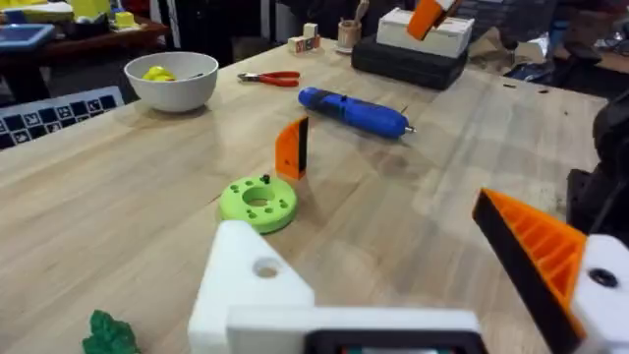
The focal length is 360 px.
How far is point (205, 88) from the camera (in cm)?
59.8
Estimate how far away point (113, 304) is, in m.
0.321
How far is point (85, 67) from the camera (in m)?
3.320
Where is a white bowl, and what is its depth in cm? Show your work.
Pixel: (173, 96)
Edges: (130, 82), (215, 82)
Apparent span = 215 - 130 = 85 px
True span ≈ 13.0 cm
Depth = focal length · true span / apparent span = 360 · 13.0 / 85 = 55.1 cm
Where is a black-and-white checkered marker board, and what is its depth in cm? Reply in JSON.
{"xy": [31, 119], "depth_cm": 130.6}
